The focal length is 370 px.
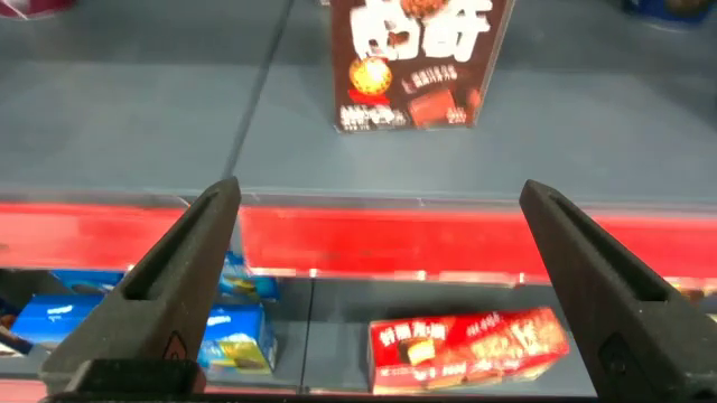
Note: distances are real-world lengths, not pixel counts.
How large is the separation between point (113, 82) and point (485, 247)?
28.8 cm

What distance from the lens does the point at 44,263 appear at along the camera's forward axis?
0.721 feet

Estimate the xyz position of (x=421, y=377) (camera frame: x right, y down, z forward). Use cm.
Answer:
(8.0, 22.4, 46.1)

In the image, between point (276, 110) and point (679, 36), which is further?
point (679, 36)

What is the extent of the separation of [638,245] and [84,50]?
0.422m

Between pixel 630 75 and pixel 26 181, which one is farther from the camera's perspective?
pixel 630 75

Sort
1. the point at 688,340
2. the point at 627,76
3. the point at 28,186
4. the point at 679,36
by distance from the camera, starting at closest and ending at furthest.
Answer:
the point at 688,340 → the point at 28,186 → the point at 627,76 → the point at 679,36

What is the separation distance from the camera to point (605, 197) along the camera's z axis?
0.205 m

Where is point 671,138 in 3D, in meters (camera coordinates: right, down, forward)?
(0.204, -0.041, 0.236)

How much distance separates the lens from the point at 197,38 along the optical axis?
31.3cm

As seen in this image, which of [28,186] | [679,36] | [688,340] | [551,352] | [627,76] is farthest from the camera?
[551,352]

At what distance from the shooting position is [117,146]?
229 millimetres

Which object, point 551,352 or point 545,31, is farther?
point 551,352

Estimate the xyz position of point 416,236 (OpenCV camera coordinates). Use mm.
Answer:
(32, 19, 201)

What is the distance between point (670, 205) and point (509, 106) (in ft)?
0.360

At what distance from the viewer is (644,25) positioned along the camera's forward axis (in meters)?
0.332

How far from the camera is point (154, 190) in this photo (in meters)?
0.205

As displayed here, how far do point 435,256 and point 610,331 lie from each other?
0.420 feet

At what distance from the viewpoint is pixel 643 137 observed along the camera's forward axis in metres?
0.237

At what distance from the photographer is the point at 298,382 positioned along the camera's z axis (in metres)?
0.534

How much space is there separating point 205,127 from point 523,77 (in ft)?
0.765

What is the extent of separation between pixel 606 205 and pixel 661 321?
6.06 inches

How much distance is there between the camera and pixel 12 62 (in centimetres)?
28.7
